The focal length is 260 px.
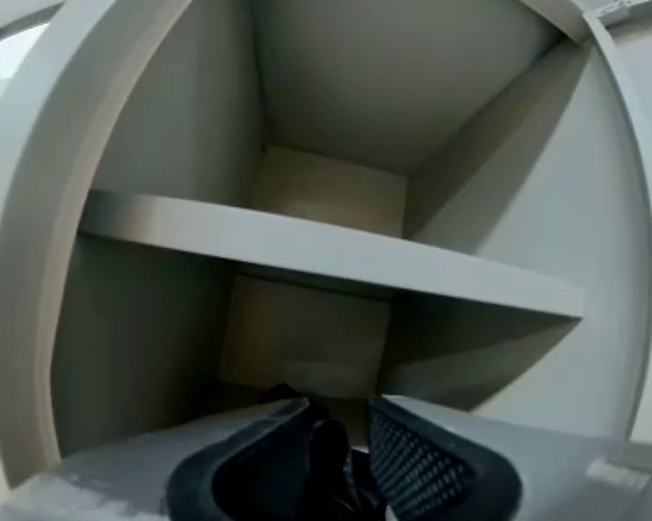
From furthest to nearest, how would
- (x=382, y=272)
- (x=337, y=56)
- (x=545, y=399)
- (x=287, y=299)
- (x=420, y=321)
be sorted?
(x=287, y=299)
(x=420, y=321)
(x=337, y=56)
(x=545, y=399)
(x=382, y=272)

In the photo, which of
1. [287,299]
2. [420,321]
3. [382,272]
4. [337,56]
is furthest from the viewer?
[287,299]

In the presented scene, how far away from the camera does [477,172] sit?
26.8 cm

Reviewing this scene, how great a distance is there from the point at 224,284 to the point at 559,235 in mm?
380

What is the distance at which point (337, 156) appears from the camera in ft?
1.50

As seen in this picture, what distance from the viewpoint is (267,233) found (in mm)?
95

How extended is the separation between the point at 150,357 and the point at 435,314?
303 millimetres

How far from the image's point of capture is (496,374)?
18.7 centimetres

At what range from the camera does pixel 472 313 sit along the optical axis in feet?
0.78

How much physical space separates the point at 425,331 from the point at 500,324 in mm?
132

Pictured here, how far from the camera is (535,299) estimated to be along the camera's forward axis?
0.370 ft

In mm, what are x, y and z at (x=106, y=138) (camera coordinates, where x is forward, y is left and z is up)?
(62, 70, 39)

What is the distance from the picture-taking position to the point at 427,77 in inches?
9.27

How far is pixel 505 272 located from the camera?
0.363 feet

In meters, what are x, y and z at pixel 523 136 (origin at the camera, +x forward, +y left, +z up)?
(0.196, -0.189, 0.120)

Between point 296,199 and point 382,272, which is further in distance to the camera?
point 296,199

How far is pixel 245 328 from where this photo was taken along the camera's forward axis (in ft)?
1.33

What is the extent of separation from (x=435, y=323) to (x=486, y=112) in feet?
0.88

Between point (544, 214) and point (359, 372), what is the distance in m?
0.37

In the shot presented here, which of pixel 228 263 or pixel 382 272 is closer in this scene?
pixel 382 272

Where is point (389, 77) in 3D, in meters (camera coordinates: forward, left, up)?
(0.249, -0.071, 0.207)

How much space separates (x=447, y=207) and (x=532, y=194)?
0.14m

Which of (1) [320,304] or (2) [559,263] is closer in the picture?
(2) [559,263]
